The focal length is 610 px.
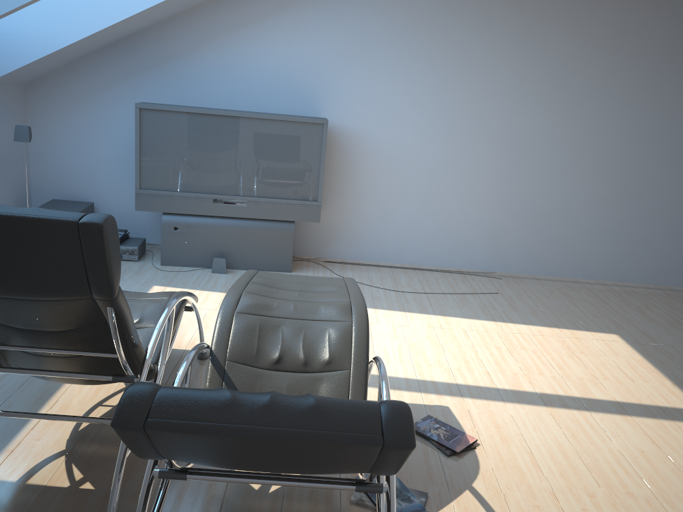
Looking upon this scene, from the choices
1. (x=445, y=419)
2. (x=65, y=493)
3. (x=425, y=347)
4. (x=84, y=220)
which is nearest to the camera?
(x=84, y=220)

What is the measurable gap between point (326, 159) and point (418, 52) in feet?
4.33

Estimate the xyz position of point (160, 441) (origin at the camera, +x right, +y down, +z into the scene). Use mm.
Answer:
(-452, 464, 1516)

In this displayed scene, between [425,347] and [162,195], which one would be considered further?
[162,195]

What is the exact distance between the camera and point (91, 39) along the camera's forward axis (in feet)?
16.9

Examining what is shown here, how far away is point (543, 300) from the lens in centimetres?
564

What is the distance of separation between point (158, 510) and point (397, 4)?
489 centimetres

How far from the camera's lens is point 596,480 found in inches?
116

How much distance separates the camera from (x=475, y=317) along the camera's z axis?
503cm

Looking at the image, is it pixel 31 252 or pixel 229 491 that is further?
pixel 229 491

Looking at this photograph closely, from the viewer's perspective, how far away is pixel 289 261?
5.73m

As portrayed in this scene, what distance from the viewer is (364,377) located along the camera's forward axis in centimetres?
267

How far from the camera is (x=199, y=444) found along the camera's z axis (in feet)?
4.98

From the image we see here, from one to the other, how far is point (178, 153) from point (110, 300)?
3.49 metres

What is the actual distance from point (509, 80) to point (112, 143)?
3.87 m

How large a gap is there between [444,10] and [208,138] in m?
2.47

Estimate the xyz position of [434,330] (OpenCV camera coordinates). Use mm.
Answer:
(713, 571, 4665)

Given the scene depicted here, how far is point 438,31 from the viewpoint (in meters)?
5.65

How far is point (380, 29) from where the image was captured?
5.64 m

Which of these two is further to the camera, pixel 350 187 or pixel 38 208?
pixel 350 187

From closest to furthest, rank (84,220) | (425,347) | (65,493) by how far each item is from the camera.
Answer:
1. (84,220)
2. (65,493)
3. (425,347)

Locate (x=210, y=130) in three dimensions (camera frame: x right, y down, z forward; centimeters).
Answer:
(-116, -112, 538)

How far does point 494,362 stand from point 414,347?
1.83ft
